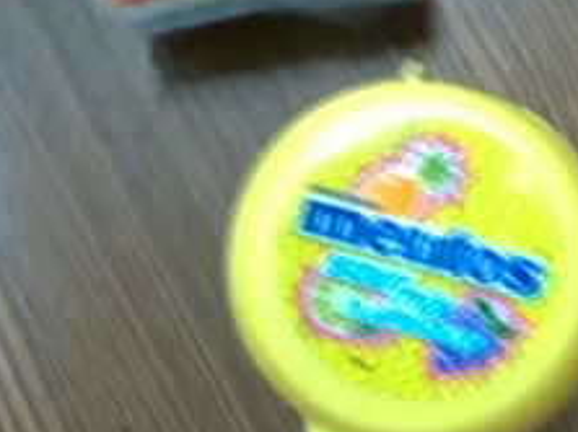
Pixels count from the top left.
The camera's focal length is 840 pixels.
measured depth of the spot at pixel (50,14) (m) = 0.23
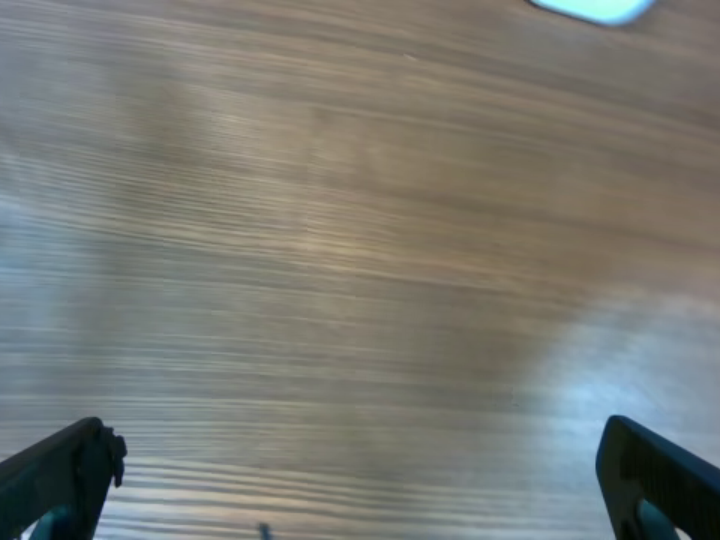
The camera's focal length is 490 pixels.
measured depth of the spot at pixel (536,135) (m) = 0.35
